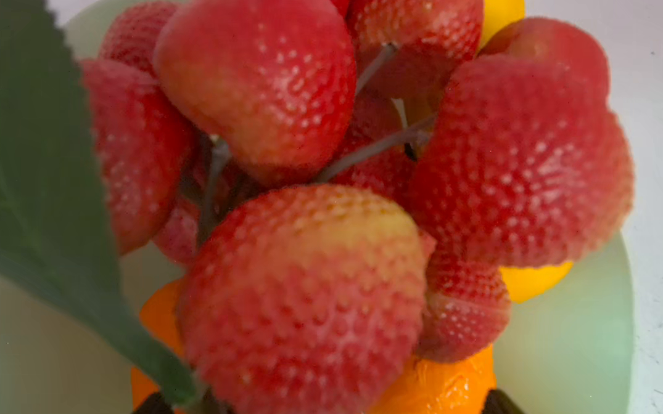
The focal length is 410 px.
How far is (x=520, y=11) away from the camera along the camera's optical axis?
5.68 inches

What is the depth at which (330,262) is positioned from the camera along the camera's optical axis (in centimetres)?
6.5

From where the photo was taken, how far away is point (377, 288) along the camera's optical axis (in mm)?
66

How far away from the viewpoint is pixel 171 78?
0.077m

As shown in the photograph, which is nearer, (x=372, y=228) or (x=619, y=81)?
(x=372, y=228)

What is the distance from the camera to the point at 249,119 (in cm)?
7.5

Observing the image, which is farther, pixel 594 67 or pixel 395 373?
pixel 594 67

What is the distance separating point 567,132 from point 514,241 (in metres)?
0.020

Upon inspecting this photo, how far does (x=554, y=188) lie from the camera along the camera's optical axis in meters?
0.071

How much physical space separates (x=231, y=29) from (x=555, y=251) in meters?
0.070

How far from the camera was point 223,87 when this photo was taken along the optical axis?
7.4cm

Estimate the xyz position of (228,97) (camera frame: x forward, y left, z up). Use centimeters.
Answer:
(7.4, 1.9, 1.9)

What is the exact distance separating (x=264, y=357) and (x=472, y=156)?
1.89 inches

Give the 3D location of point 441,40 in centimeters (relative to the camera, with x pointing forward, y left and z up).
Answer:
(10.5, -2.8, 4.0)

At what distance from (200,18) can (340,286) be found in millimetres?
52

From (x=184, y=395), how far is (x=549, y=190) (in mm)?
69

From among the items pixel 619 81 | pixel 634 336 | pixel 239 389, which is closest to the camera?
pixel 239 389

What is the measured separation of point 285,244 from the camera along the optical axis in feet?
0.216

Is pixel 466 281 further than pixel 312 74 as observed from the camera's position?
Yes

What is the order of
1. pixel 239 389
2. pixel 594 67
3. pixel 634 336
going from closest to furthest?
pixel 239 389 < pixel 594 67 < pixel 634 336

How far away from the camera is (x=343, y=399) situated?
2.60 inches

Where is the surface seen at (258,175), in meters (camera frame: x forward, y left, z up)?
(0.084, 0.015, 0.006)
